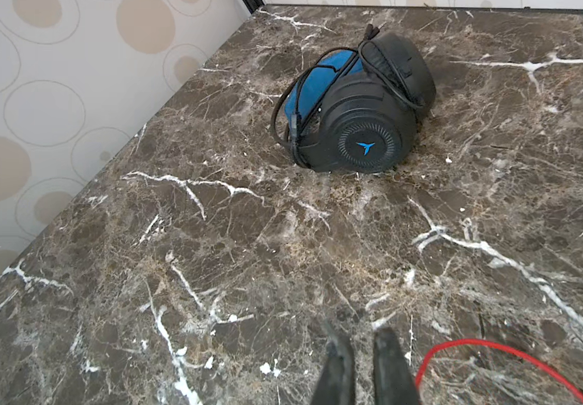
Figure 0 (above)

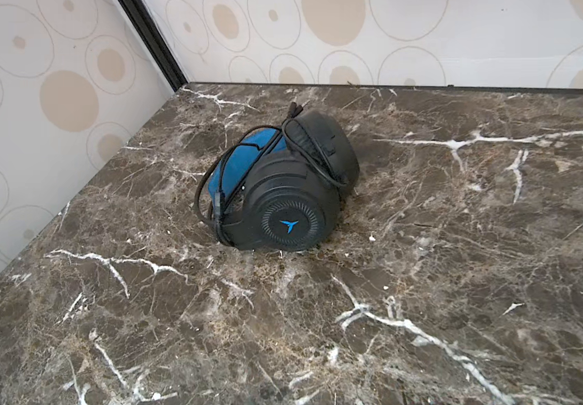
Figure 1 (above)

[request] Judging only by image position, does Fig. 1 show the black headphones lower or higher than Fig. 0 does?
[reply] lower
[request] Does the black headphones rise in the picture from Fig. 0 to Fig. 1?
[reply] no
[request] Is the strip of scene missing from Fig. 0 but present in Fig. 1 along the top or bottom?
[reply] top
